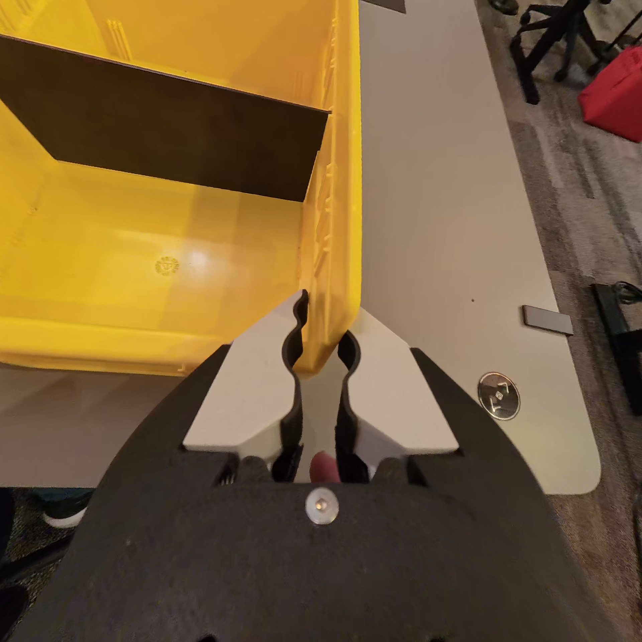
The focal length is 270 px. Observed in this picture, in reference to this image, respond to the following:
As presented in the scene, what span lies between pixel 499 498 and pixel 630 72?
262.3 cm

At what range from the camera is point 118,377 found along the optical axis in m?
0.16

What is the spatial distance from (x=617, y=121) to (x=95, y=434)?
9.105ft

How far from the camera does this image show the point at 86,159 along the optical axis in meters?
0.19

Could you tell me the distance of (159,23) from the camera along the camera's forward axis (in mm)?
220

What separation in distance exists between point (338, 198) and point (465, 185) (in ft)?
0.72

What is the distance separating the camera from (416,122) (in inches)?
11.50

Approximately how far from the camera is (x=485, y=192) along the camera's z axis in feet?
0.90

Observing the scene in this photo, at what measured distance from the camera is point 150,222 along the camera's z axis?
7.70 inches

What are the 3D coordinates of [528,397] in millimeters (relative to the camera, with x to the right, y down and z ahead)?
(158, 58, 205)

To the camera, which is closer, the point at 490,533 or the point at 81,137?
the point at 490,533

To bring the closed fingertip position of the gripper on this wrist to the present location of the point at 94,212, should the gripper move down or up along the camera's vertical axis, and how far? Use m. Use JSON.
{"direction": "up", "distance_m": 0.062}

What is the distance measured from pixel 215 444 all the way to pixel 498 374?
21.6 centimetres

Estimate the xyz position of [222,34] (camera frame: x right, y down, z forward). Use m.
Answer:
(-0.082, -0.240, 0.225)

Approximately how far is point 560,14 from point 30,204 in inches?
102.50

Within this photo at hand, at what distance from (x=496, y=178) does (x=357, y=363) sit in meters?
0.31

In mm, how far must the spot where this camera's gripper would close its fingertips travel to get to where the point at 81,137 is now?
193

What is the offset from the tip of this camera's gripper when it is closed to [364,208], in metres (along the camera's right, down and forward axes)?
(0.038, -0.085, 0.086)

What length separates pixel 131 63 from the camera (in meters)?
0.24

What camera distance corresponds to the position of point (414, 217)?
0.24 m

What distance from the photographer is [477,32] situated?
384 mm

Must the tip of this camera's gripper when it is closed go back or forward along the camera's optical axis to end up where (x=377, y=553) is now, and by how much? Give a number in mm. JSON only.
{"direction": "back", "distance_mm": 109}

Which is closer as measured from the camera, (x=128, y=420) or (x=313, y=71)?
(x=128, y=420)

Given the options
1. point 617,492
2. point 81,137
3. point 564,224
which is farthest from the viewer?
point 564,224

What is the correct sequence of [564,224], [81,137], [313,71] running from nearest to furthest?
[81,137] → [313,71] → [564,224]

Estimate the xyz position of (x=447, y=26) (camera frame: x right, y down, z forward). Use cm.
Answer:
(17.7, -41.1, 37.5)

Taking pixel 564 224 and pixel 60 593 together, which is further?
pixel 564 224
